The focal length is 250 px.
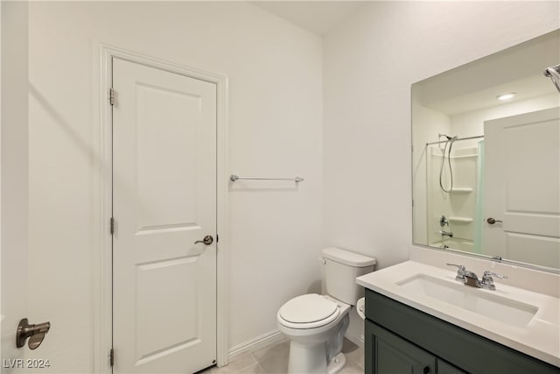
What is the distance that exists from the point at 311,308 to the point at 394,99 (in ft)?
5.06

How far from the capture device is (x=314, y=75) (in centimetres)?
228

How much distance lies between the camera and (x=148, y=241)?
154cm

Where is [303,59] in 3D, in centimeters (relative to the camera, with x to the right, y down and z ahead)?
(21, -112, 221)

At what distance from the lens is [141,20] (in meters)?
1.52

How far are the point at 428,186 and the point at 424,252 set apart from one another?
0.42 meters

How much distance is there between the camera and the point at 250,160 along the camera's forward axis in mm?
1935

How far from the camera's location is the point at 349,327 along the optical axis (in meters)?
2.07

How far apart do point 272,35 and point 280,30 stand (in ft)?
0.34

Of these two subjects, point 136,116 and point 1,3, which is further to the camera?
point 136,116

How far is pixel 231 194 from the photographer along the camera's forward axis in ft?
6.07

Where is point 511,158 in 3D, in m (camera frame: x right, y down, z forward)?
(1.17, -0.14, 1.26)

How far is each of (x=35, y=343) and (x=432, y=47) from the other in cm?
216

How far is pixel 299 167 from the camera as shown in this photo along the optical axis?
7.21 feet

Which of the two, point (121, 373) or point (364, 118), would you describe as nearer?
point (121, 373)

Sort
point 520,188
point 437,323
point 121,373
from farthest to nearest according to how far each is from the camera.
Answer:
point 121,373
point 520,188
point 437,323

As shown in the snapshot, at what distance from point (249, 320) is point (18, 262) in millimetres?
1657

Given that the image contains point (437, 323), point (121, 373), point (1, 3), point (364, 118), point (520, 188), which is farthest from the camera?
point (364, 118)

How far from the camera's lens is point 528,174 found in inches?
47.6

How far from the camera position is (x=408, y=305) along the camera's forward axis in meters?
1.11

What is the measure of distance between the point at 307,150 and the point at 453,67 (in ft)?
3.80

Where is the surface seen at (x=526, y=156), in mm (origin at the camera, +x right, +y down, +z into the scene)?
(1197, -149, 1215)

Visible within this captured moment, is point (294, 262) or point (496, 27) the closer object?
point (496, 27)
